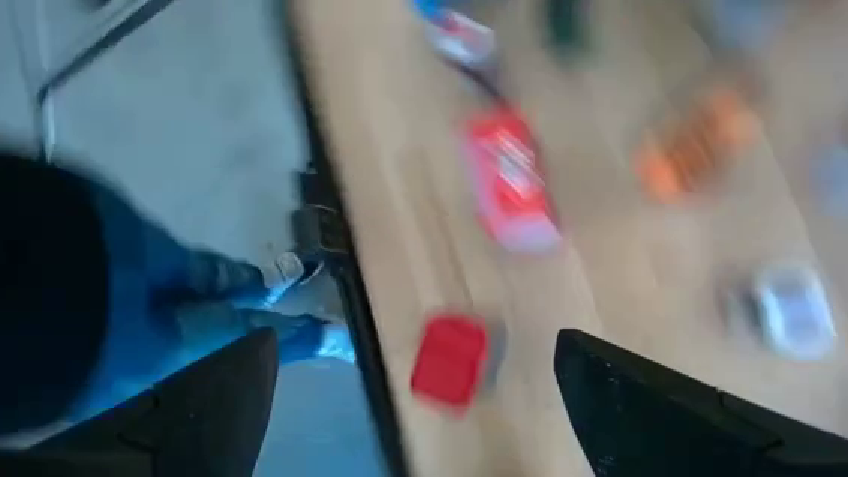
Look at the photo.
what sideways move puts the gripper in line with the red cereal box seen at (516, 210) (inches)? Right by 2.8 inches.
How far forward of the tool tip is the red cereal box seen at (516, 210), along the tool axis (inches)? About 7.3 inches.
